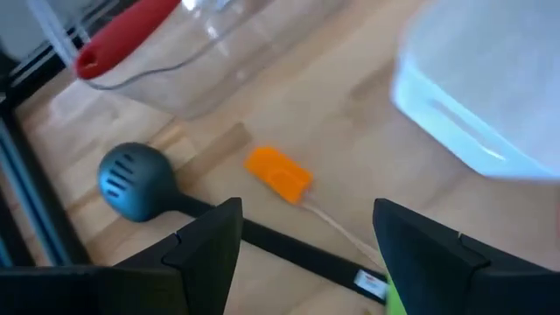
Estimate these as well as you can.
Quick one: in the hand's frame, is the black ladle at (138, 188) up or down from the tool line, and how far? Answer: Shift 2.1 in down.
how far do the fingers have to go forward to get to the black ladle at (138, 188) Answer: Roughly 5.1 in ahead of the tips.
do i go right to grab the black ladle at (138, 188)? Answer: nope
